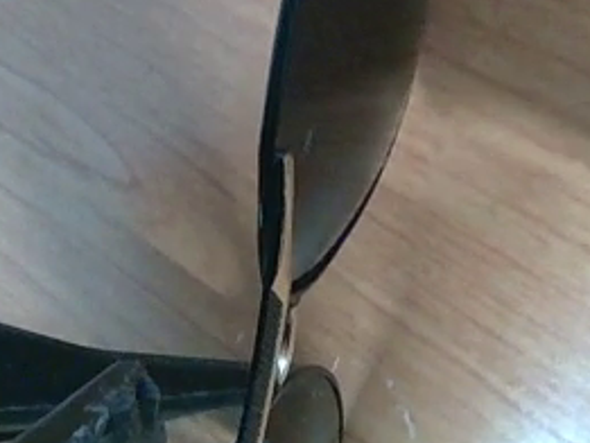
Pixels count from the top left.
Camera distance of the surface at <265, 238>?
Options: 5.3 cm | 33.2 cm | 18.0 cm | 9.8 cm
9.8 cm
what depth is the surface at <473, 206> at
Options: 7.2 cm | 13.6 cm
13.6 cm
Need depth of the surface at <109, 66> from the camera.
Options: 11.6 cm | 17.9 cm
17.9 cm
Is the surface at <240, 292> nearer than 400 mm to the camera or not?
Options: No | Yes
Yes
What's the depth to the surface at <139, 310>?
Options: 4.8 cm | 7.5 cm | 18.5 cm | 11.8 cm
18.5 cm
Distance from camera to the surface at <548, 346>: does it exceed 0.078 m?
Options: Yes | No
Yes
